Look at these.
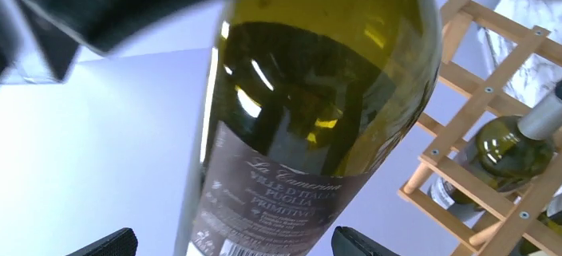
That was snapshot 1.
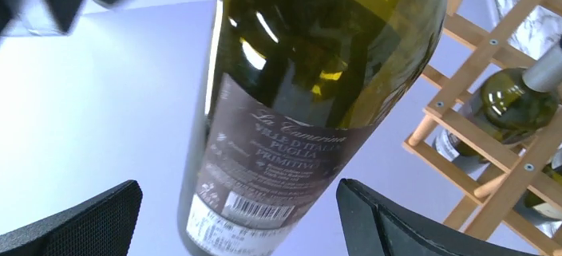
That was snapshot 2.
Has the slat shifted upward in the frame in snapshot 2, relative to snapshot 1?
yes
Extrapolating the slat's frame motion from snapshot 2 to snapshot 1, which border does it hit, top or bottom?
bottom
